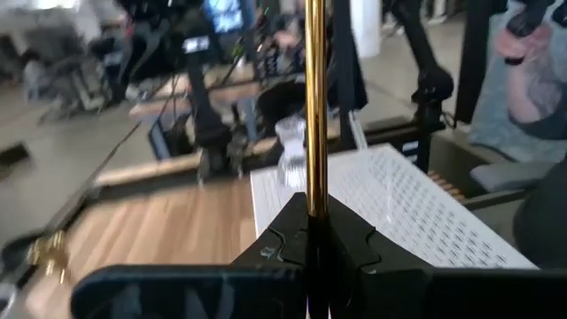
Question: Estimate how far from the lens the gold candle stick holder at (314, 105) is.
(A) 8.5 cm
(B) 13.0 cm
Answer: A

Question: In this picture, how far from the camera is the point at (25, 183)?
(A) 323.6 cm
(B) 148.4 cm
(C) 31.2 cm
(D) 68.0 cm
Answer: A

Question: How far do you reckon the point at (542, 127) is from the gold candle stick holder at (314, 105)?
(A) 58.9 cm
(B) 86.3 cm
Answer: B

